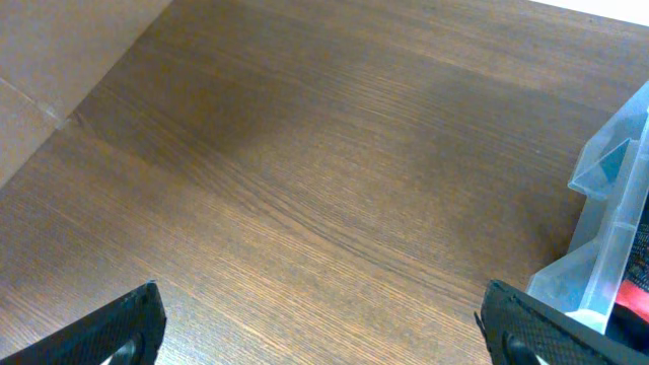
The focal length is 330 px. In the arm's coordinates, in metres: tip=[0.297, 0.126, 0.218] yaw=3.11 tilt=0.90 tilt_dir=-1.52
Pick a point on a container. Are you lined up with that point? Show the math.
Container: pixel (586, 287)
Spot straight below the gripper: (348, 325)
Offset right in the image ≈ 0.138 m
Offset up in the image ≈ 0.016 m
Image right, in the arm's axes = (cos(yaw), sin(yaw)) = (cos(3.11), sin(3.11)) = (-1.000, 0.032)
Image up, in the arm's axes = (-sin(yaw), cos(yaw)) = (-0.032, -1.000)
Move = offset right × image right + offset up × image up = 0.138 × (-1.000, 0.032) + 0.016 × (-0.032, -1.000) = (-0.139, -0.012) m
Goal = tip + move = (0.297, 0.126) + (-0.139, -0.012) = (0.158, 0.114) m
Length of the move = √((-0.139)² + (-0.012)²) = 0.140 m
Lined up (within 0.02 m)? 0.140 ≥ 0.02, so no
